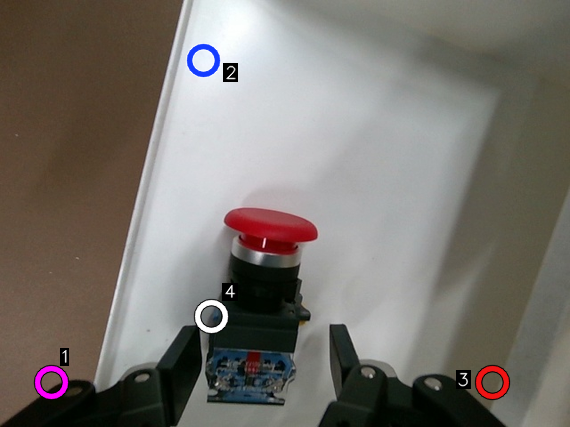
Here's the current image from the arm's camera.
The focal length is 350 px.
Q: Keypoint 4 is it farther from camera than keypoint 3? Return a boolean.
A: false
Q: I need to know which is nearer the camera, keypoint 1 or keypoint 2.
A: Should be keypoint 2.
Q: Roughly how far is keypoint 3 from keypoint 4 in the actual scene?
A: Somewhere around 16.0 cm.
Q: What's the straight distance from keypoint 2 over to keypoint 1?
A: ~32.3 cm
